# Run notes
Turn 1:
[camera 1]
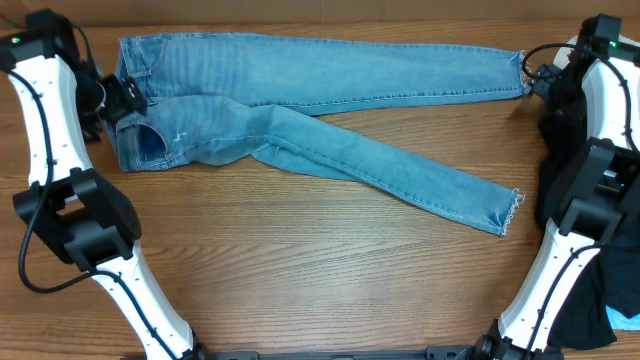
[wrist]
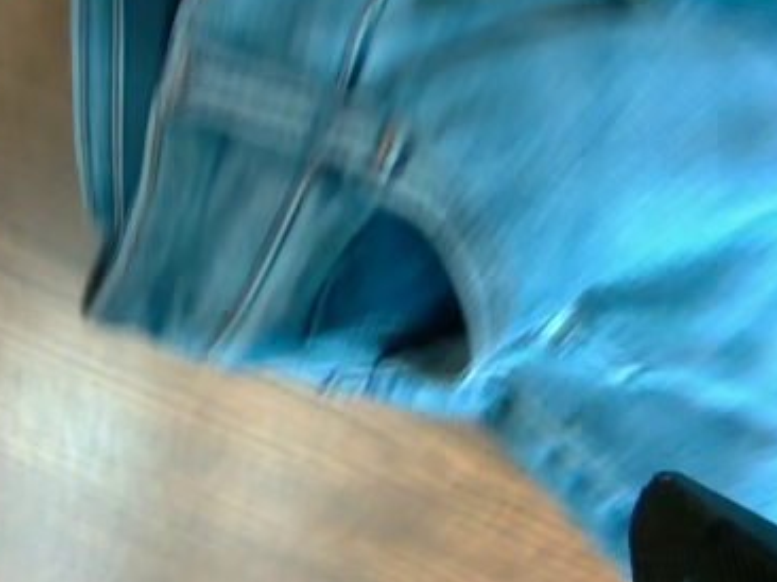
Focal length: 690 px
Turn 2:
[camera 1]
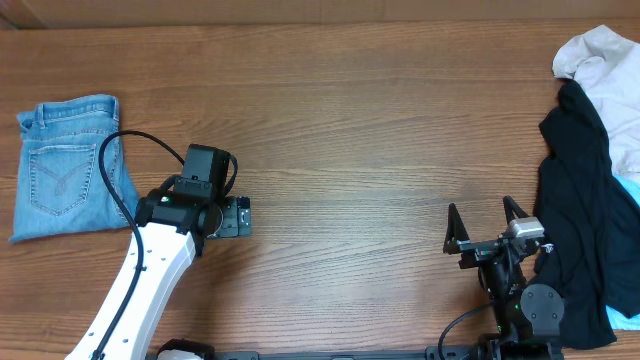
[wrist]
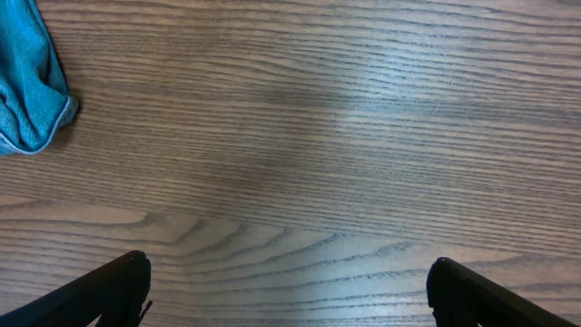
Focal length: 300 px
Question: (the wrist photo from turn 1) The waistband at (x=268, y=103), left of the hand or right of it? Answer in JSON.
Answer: {"answer": "left"}

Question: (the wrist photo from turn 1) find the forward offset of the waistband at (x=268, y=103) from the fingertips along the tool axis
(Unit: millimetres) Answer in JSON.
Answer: {"answer_mm": 122}

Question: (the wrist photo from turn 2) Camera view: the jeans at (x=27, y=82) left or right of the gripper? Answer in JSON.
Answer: {"answer": "left"}

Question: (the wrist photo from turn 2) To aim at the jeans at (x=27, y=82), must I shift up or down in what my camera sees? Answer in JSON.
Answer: {"answer": "up"}

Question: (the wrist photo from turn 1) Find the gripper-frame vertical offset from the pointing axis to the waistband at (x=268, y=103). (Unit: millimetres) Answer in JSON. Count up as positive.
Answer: {"up_mm": 24}

